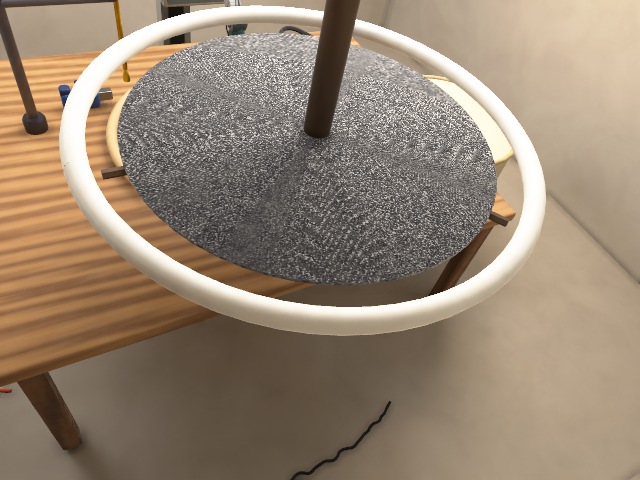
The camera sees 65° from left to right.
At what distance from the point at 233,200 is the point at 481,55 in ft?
9.83

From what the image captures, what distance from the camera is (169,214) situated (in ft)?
3.63

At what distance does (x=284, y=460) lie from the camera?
1971 mm

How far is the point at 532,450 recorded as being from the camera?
85.48 inches

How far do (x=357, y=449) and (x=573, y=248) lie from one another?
189.3 cm

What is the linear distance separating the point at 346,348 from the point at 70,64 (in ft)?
5.82

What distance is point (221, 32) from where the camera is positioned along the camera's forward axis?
3.77m

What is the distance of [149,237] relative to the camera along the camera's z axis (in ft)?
5.45

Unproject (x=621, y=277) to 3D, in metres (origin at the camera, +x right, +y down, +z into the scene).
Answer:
(1.784, 0.222, 2.952)

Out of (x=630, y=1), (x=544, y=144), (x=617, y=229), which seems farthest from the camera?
(x=544, y=144)

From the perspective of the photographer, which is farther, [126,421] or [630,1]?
[630,1]

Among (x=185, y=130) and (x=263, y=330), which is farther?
(x=263, y=330)

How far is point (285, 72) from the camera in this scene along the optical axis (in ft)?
5.09

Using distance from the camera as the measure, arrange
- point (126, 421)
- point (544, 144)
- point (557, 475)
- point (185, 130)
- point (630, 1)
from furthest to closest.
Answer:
1. point (544, 144)
2. point (630, 1)
3. point (557, 475)
4. point (126, 421)
5. point (185, 130)

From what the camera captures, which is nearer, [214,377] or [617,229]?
[214,377]

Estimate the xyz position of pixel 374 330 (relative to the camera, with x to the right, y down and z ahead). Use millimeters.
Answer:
(107, 178, 982)

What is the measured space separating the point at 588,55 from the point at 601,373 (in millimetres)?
1770

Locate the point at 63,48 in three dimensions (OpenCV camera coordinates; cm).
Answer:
(-171.5, -128.0, 333.6)

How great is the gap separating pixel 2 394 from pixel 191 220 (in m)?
1.43

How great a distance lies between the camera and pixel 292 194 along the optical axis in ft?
3.98

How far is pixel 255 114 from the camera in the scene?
138.9 centimetres

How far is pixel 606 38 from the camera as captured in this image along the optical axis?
275.0cm

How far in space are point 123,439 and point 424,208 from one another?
1481 millimetres
